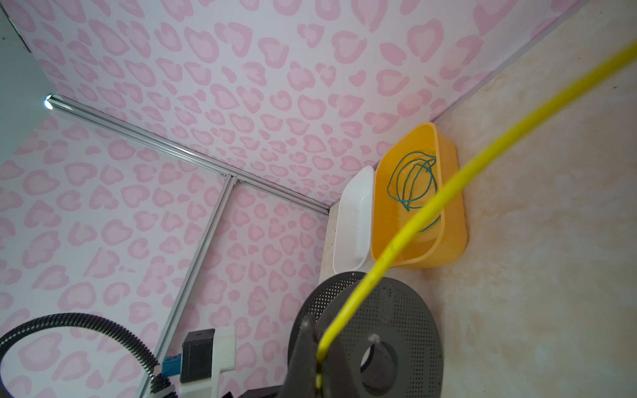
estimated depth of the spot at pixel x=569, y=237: 23 centimetres
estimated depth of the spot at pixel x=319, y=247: 90 centimetres
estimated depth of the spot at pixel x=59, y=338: 54 centimetres
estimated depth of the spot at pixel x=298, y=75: 49 centimetres
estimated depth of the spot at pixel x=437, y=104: 48 centimetres
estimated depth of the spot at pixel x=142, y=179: 73 centimetres
